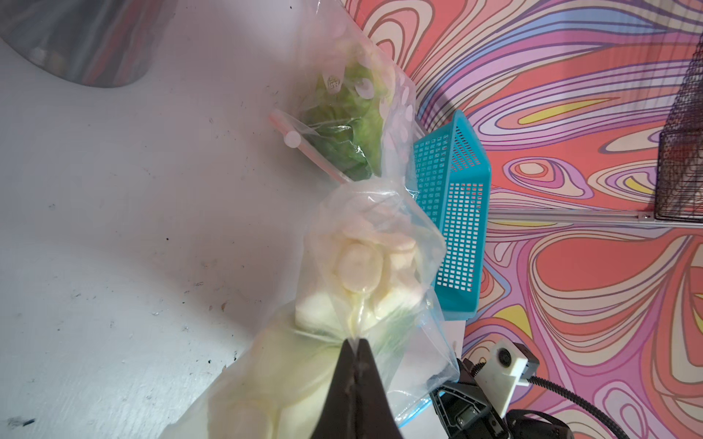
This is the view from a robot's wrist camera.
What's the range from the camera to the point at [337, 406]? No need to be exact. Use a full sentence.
The estimated depth of the point at [337, 406] from the camera is 64 mm.
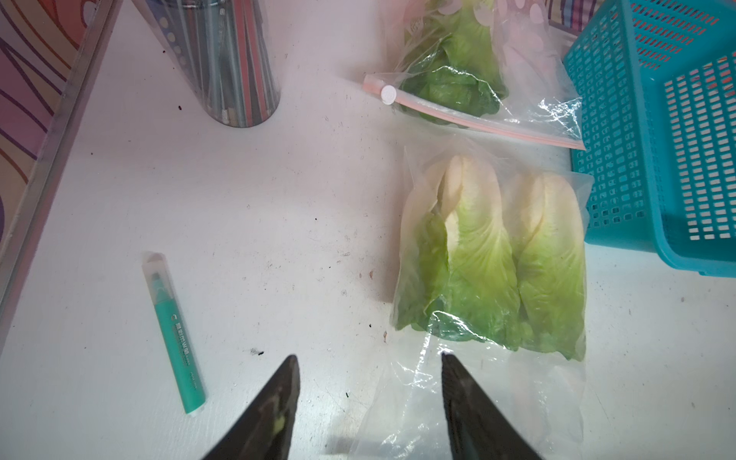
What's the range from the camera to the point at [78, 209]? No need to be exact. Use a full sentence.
The estimated depth of the point at [78, 209] from the camera is 235 mm.
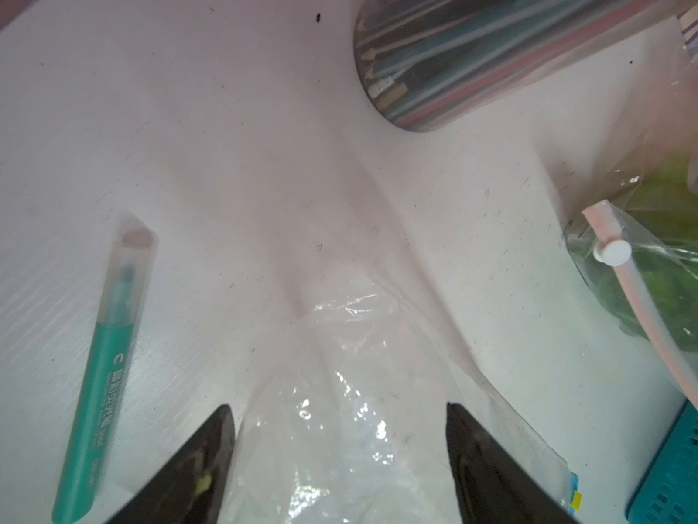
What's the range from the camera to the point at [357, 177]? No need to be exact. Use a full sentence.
The estimated depth of the point at [357, 177] from the camera is 178 mm.
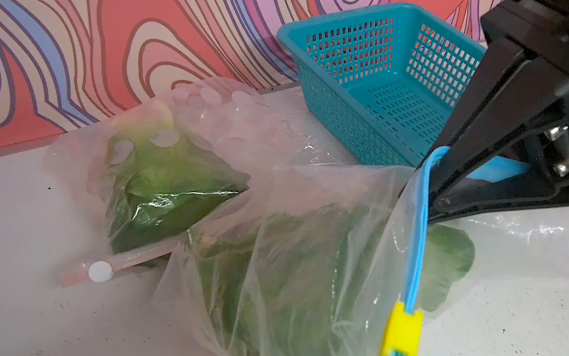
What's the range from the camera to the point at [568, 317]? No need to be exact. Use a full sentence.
The estimated depth of the point at [568, 317] from the camera is 342 mm.
